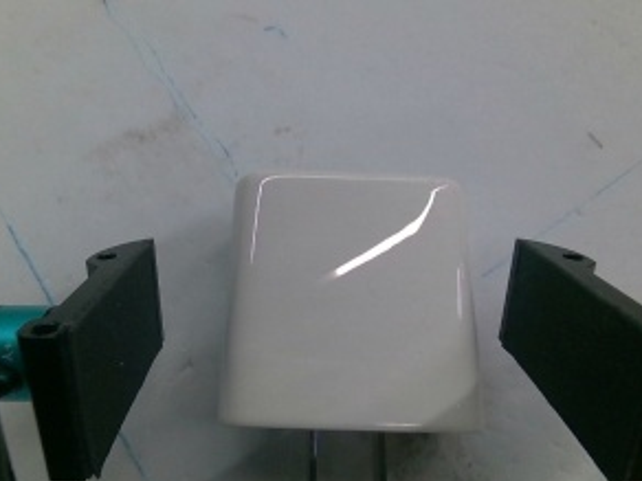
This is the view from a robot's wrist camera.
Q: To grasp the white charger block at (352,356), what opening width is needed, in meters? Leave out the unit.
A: 0.043
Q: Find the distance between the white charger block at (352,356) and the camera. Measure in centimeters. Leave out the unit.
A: 8.3
